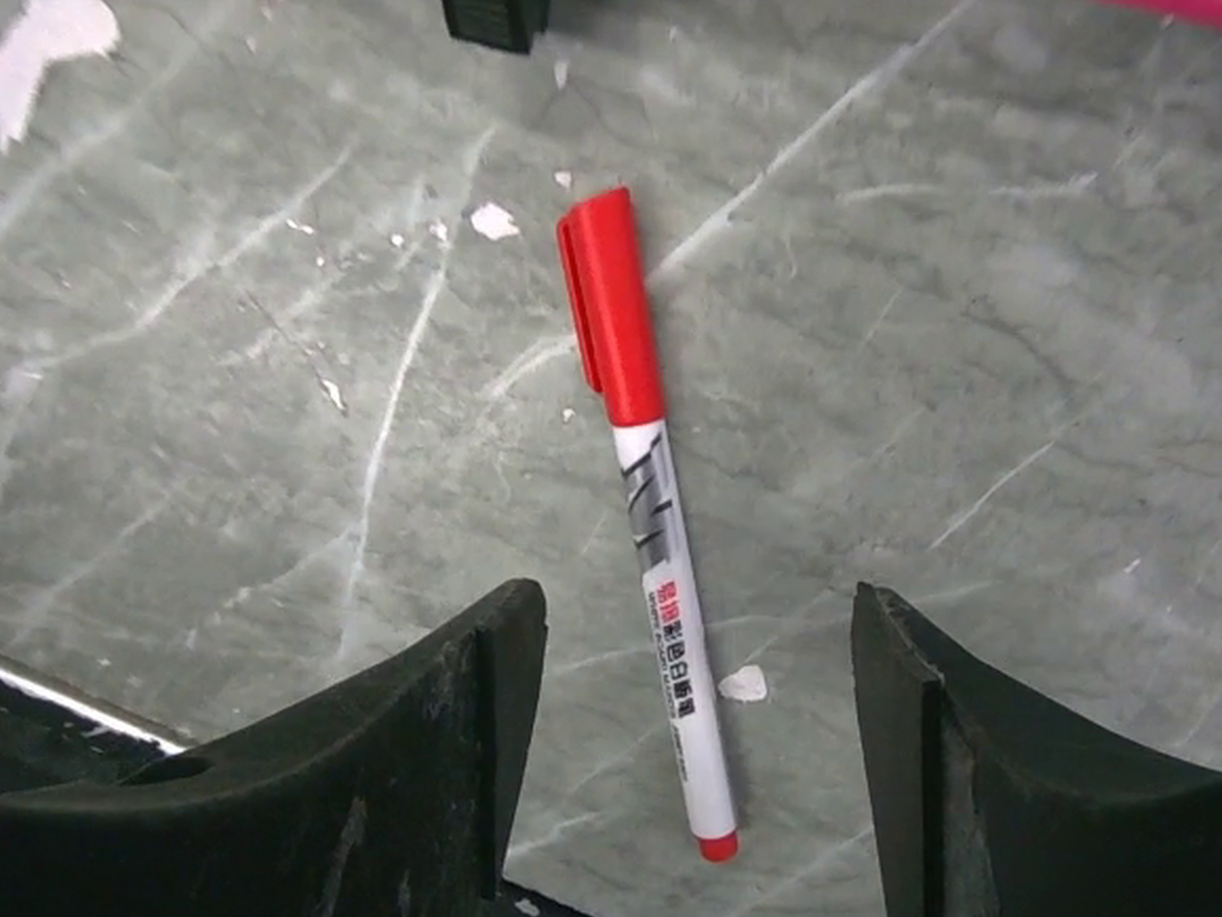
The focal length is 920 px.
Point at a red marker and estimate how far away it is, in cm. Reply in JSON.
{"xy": [597, 235], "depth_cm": 16.0}
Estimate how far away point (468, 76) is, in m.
0.16
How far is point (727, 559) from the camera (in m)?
0.19
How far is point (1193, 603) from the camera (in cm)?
19.2
